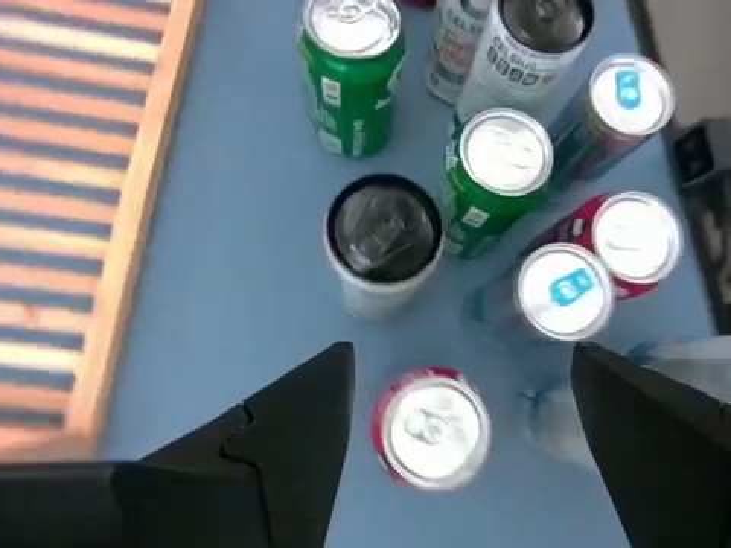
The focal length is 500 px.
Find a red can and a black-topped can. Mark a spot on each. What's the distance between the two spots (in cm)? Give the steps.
Red can: pixel (430, 430), depth ≈ 24.2 cm
Black-topped can: pixel (381, 244), depth ≈ 23.1 cm
Gap in the image plane ≈ 9.3 cm
Depth gap = 24.2 − 23.1 = 1.1 cm
Distance = √(gap in the image plane² + depth gap²) = √(9.3² + 1.1²) = 9.4 cm
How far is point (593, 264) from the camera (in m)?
0.26
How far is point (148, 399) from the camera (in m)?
0.34
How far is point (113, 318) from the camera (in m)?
0.33
